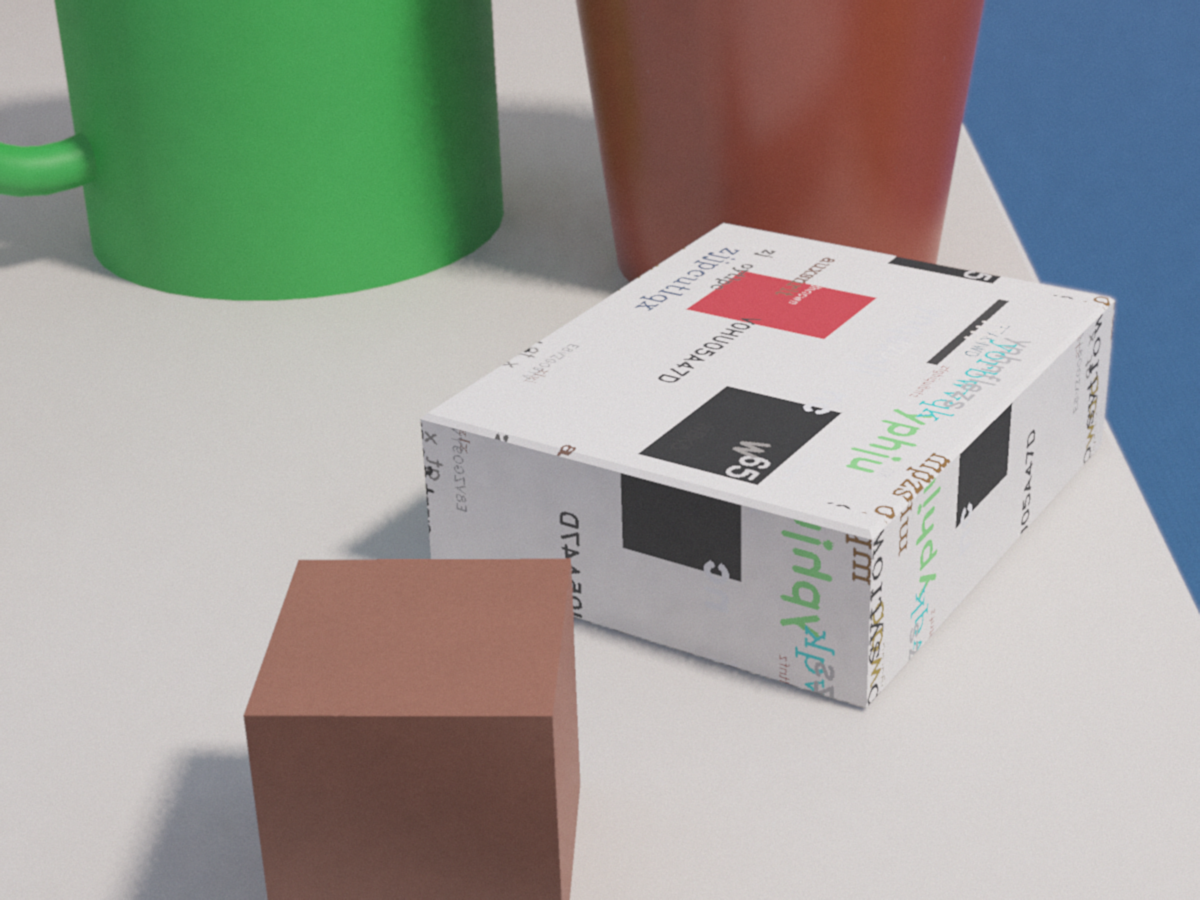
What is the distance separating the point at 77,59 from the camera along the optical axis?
395 mm

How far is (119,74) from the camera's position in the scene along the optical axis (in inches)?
15.19

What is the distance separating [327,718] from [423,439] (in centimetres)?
8.4

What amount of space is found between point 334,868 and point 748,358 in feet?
0.369

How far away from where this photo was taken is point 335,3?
375 mm

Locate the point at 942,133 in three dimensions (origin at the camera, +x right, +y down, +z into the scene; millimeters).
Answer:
(63, -59, 377)

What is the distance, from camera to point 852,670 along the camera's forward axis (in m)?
0.265

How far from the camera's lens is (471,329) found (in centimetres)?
38.3

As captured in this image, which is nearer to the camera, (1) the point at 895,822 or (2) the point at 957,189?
(1) the point at 895,822

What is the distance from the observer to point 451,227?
1.344ft

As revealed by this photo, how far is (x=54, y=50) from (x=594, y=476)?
1.131 ft

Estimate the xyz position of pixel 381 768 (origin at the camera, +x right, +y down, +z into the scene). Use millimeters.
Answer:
(-23, 34, 215)

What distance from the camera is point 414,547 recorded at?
1.016 ft

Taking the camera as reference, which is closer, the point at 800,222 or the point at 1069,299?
the point at 1069,299

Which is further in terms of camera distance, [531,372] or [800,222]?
[800,222]

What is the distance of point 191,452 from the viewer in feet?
1.118

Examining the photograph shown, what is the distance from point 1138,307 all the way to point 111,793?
93.25 inches
